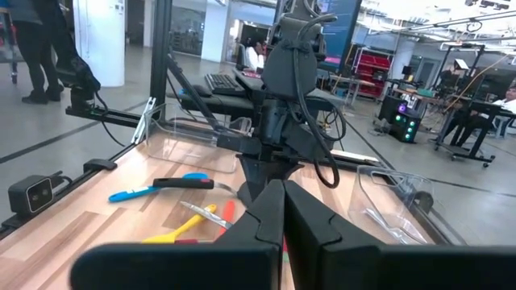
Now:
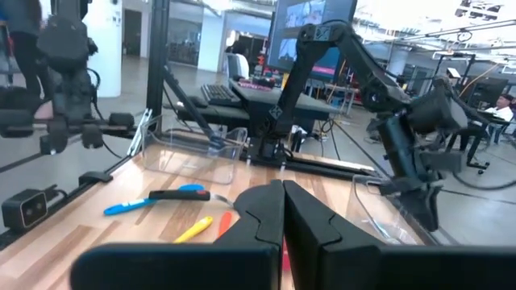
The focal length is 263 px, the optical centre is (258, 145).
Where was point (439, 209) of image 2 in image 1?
[443, 201]
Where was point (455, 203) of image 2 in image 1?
[458, 195]
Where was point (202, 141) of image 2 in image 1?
[206, 130]
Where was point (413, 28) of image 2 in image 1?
[421, 18]
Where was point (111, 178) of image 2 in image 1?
[116, 166]
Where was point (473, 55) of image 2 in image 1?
[482, 46]
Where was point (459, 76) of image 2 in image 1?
[467, 68]
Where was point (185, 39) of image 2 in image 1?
[189, 29]
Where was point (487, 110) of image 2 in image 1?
[495, 103]
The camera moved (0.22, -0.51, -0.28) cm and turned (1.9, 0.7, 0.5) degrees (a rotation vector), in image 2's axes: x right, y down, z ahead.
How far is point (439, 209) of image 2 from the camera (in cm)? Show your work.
Same point in image 1: (443, 201)
Lens distortion: small
Corrected for the turn = (443, 201) rotated by (-1.9, -0.7, -0.5) degrees = (440, 208)
Disparity in x = 440 − 439 = 1 px, too small to triangulate
Depth by eye ≈ 269.3 cm
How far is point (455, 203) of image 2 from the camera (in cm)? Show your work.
Same point in image 1: (458, 195)
Lens distortion: small
Corrected for the turn = (458, 195) rotated by (-1.9, -0.7, -0.5) degrees = (455, 202)
Disparity in y = 202 − 203 = -1 px, too small to triangulate
Depth by eye ≈ 288.1 cm
